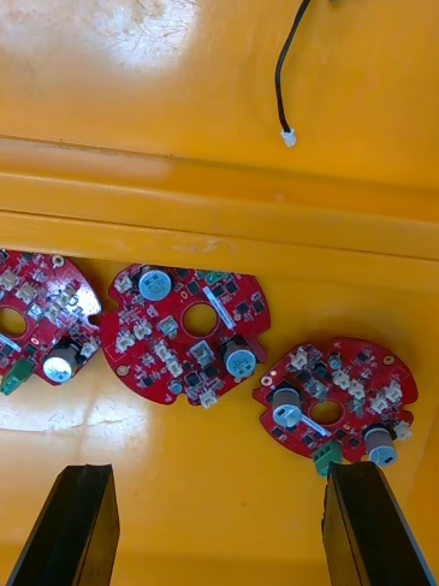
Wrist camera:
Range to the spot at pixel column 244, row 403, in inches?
11.3
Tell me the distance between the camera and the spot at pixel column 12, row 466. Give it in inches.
11.8
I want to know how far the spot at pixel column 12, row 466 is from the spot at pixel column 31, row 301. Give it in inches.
4.7
